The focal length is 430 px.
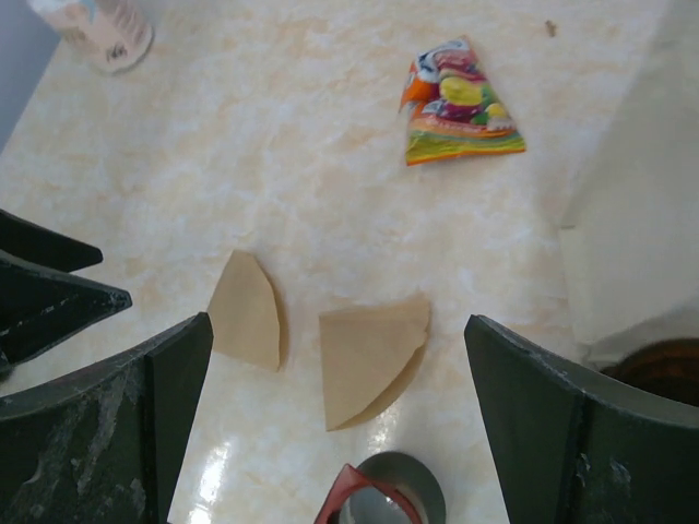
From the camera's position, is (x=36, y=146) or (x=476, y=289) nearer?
(x=476, y=289)

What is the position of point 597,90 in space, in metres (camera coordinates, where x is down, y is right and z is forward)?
(-0.189, 0.267, 0.454)

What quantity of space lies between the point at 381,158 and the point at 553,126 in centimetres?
18.7

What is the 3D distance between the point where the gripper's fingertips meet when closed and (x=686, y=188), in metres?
0.197

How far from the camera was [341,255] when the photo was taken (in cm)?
46.6

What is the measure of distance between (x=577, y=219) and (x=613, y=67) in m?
0.200

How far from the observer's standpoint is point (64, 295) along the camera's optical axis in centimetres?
26.8

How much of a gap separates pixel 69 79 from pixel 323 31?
422mm

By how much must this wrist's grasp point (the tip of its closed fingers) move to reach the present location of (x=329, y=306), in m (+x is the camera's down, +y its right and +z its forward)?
(0.022, -0.017, 0.302)

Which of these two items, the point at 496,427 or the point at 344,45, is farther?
the point at 344,45

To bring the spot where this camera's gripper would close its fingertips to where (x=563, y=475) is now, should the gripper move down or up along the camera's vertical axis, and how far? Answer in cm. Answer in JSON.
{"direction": "down", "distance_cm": 2.2}

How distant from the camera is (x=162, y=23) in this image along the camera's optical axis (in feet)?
2.164

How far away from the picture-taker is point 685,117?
211mm

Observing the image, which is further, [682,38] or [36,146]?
[36,146]

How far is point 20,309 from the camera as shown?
0.830 feet

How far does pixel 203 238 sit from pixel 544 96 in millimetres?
422

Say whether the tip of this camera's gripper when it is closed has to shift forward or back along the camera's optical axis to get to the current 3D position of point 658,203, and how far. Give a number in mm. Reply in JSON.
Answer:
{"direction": "forward", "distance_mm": 94}

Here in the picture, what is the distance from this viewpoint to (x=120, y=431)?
88mm

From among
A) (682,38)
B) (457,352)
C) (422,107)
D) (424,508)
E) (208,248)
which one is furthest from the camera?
(208,248)

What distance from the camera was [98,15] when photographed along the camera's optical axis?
567mm

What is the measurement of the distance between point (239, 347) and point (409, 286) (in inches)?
7.38

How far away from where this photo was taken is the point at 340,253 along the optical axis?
467mm

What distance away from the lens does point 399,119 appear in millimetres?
502

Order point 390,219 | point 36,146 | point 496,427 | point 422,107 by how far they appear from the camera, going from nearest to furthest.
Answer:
point 496,427
point 422,107
point 390,219
point 36,146

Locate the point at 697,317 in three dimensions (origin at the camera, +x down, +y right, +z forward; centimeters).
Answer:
(2.5, 17.1, 20.8)

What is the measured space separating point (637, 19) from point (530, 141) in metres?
0.189

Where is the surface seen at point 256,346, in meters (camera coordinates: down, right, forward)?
(0.083, -0.096, 0.440)
